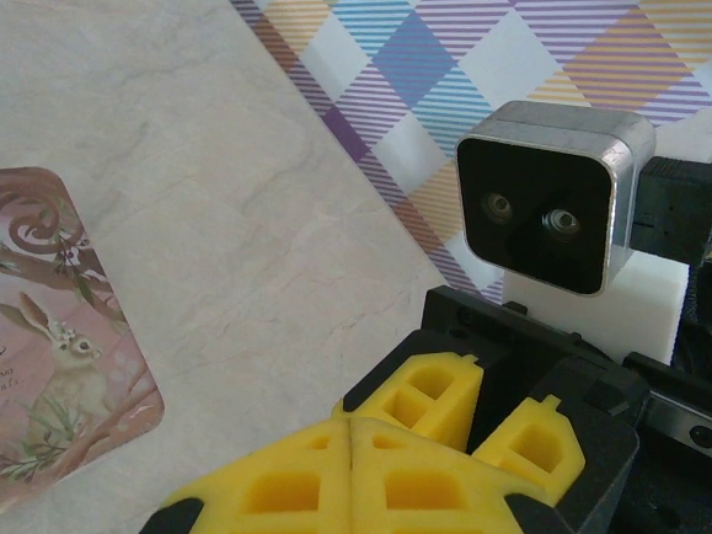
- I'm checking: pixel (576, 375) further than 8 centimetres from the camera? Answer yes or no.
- Yes.
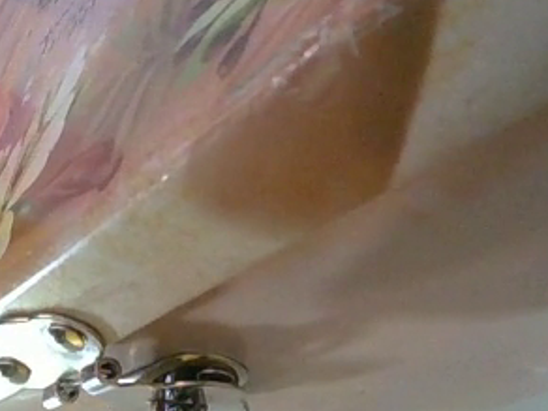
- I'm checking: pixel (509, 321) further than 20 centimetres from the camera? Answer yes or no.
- No.
